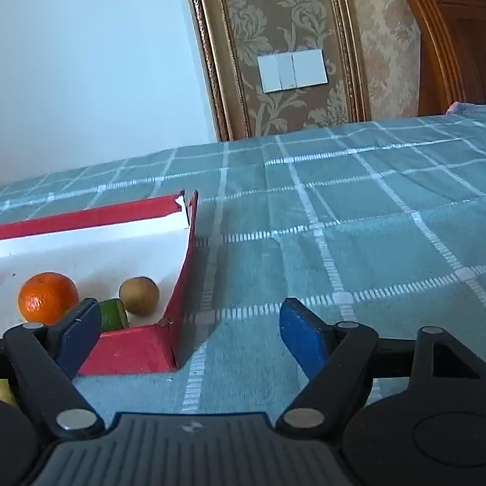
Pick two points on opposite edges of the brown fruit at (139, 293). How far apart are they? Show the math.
True size ~ 2.6 cm
Endpoints: (131, 278), (150, 314)
Size in pixels = sqrt((150 - 131)**2 + (314 - 278)**2) = 41 px
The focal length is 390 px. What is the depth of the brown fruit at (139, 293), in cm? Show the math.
Depth = focal length * true size / size in pixels = 390 * 2.6 / 41 = 24.7 cm
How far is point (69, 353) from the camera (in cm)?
10.3
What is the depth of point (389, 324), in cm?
19.3
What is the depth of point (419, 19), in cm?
84.4
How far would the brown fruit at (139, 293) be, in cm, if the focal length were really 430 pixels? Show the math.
Depth = focal length * true size / size in pixels = 430 * 2.6 / 41 = 27.3 cm
